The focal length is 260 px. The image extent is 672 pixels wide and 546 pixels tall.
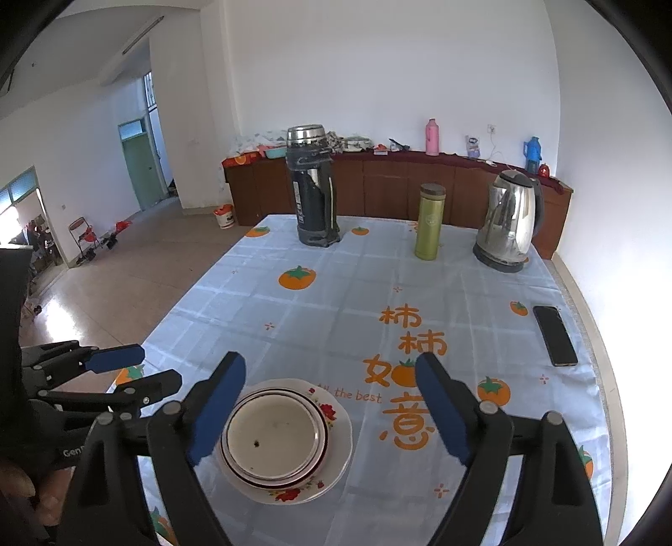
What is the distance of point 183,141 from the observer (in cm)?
286.5

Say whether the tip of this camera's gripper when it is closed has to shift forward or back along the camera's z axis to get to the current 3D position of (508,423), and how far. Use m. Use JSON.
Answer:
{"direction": "back", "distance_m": 0.063}

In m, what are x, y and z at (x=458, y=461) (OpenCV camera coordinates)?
(0.172, 0.231, 0.250)

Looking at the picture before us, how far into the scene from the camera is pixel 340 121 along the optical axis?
2.237m

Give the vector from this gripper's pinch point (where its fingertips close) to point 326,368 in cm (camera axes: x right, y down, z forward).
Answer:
(-0.4, 9.5, 27.3)

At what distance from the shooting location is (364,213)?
2.390 metres

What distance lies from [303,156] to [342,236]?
272mm

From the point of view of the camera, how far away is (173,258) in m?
2.566

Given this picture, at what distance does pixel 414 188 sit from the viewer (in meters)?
2.070

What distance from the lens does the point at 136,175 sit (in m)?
4.198

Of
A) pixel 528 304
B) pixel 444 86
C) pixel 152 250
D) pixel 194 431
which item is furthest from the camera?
pixel 152 250

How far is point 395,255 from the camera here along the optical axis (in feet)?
2.108

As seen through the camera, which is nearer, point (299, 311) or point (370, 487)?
point (370, 487)

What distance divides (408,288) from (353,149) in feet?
6.978

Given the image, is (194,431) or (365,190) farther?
(365,190)

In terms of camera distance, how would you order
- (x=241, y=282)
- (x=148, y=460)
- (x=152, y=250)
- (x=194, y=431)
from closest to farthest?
(x=194, y=431), (x=148, y=460), (x=241, y=282), (x=152, y=250)

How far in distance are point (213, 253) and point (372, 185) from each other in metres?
1.761

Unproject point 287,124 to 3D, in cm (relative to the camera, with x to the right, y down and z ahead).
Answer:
(-45.5, -180.7, 240.8)

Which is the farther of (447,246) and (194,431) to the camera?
(447,246)

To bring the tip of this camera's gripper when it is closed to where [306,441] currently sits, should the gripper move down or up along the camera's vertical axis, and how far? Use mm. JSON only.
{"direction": "down", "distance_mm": 136}

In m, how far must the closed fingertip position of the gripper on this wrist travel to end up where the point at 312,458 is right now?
0.165

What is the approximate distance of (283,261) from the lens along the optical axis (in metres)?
0.672

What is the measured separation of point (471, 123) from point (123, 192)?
6.254 metres

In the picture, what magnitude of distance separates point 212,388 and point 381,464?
0.932 ft

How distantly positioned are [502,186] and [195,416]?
2.206 feet

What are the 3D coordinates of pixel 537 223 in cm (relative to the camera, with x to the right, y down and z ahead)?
(58.2, -17.9, 52.6)

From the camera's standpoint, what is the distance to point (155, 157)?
4.473 m
